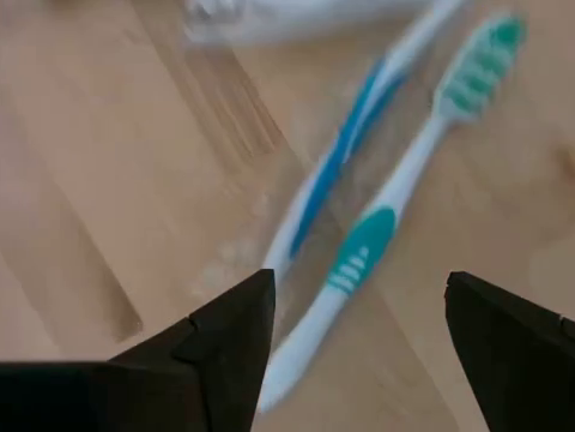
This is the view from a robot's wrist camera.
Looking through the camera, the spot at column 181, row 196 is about 16.1 centimeters away.
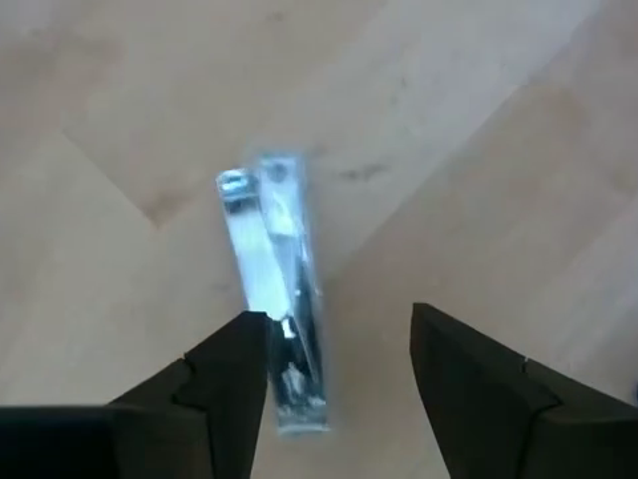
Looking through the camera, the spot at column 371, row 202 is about 13.0 centimeters away.
